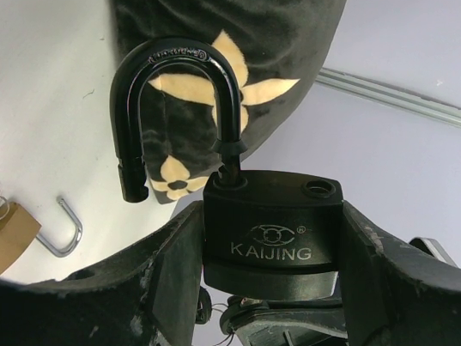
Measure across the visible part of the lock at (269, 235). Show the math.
Real size ≈ 5.1 cm
Edges: (266, 299), (274, 172)
Size in the image = √((274 − 266)² + (299 − 172)²) = 127 px
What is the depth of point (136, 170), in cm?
11.2
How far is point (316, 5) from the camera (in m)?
0.332
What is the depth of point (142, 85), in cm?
10.2
